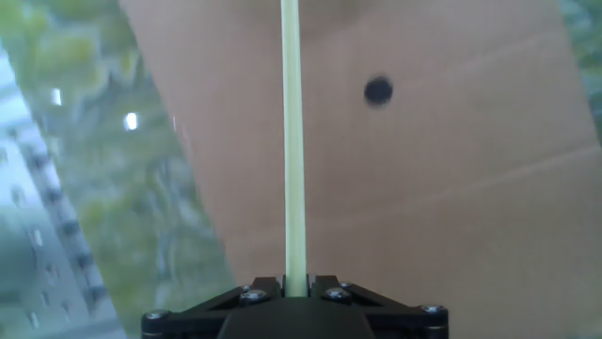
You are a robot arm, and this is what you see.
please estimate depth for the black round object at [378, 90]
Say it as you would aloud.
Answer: Thirty-nine centimetres.
